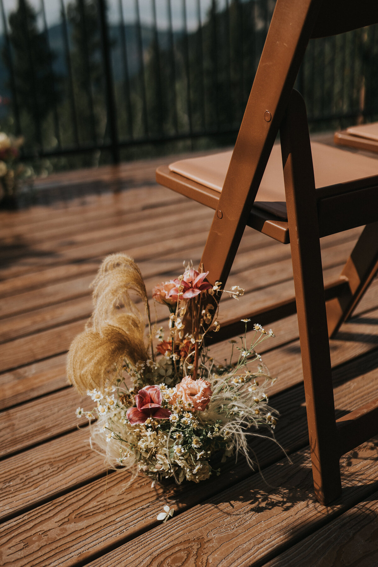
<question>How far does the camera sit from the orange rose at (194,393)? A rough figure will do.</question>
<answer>The orange rose at (194,393) sits about 1124 mm away.</answer>
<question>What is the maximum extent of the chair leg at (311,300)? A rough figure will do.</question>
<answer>Roughly 582 mm.</answer>
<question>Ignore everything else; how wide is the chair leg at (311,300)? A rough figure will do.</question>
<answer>Around 36 mm, I'd say.</answer>
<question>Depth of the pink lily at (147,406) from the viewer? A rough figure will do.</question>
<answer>1109 mm from the camera.</answer>
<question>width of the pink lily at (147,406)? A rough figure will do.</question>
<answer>Best guess: 62 mm.</answer>
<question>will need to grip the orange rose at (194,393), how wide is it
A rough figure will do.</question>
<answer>53 mm</answer>
